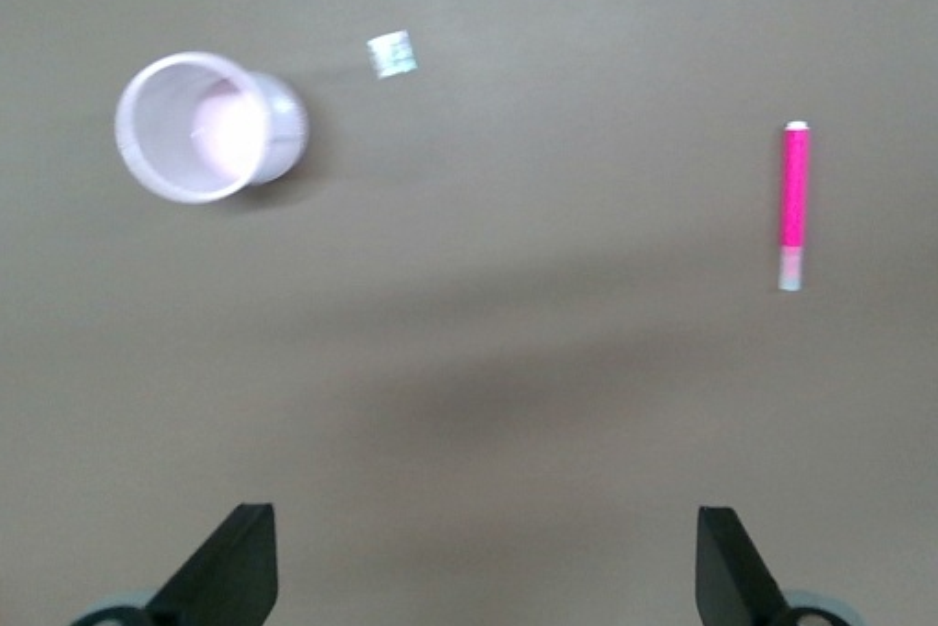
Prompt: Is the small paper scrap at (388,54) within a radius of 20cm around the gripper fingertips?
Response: no

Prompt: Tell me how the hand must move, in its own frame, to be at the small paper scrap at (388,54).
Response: left by 9.6cm; up by 17.5cm; forward by 37.3cm

